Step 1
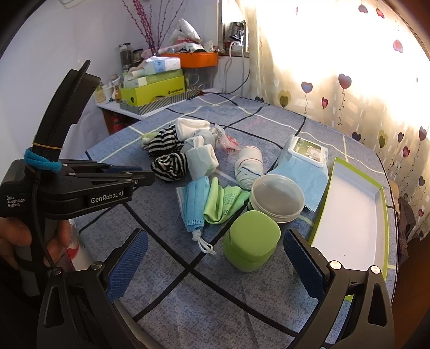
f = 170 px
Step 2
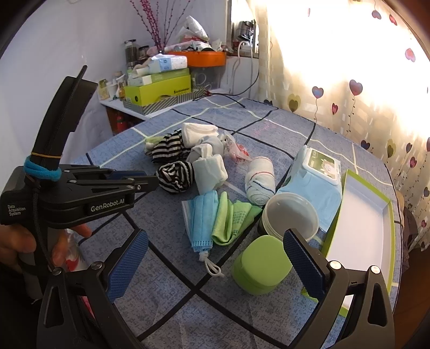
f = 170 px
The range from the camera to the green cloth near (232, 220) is 0.208 meters.
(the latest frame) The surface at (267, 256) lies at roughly 0.136 meters from the camera.
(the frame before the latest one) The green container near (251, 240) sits 0.146 meters from the camera.
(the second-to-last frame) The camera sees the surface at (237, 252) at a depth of 0.149 meters.
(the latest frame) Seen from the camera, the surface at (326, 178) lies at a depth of 0.193 meters.
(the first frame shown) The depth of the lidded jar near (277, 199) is 0.184 meters.
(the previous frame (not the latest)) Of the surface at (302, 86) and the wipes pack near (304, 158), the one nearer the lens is the wipes pack near (304, 158).
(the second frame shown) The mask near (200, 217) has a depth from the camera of 0.197 meters.
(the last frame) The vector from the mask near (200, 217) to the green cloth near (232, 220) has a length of 0.042 meters.
